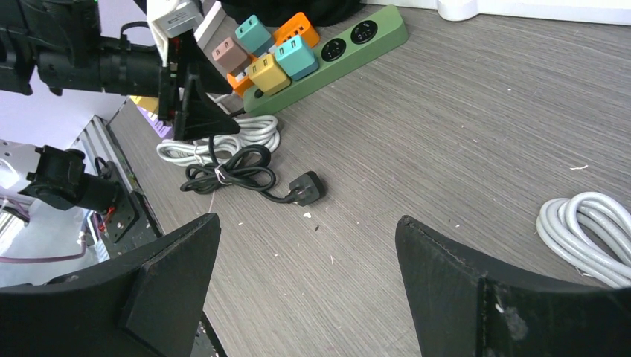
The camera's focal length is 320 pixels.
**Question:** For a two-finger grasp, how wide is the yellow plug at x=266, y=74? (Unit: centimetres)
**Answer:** 4.0 cm

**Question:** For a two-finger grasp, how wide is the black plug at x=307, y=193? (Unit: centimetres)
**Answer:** 3.8 cm

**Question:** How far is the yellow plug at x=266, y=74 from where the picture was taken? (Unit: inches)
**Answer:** 16.4 in

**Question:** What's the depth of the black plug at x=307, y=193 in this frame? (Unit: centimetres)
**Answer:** 37.6 cm

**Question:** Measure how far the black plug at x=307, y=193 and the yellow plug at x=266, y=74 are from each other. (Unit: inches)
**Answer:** 6.6 in

